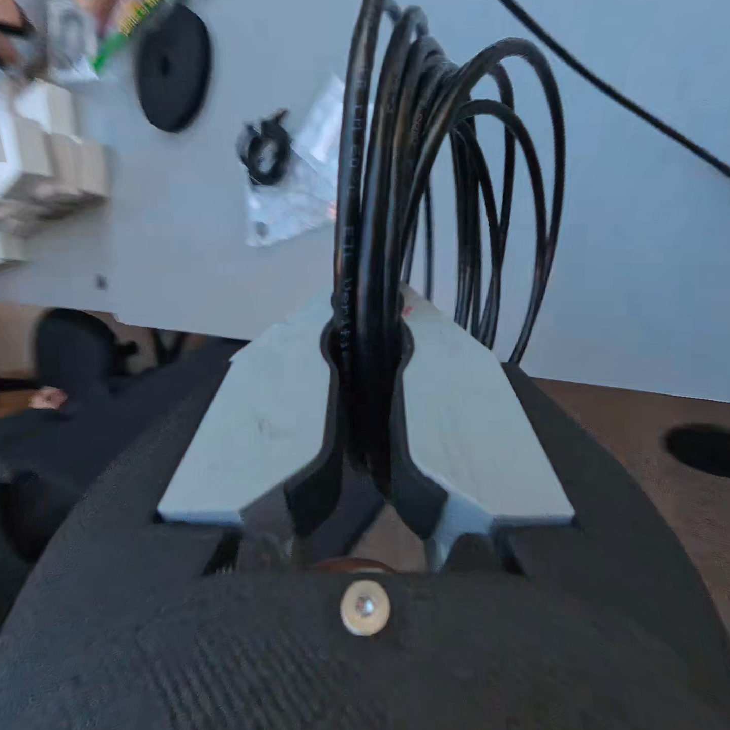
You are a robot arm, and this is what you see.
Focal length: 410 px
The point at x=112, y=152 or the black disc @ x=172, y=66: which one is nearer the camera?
the black disc @ x=172, y=66

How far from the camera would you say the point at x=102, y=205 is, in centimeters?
85.7 cm

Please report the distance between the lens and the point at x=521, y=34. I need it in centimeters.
37.0 cm

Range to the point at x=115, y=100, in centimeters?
76.2 cm

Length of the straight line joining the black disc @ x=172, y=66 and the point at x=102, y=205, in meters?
0.370 m

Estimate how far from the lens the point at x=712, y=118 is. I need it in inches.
12.3 in

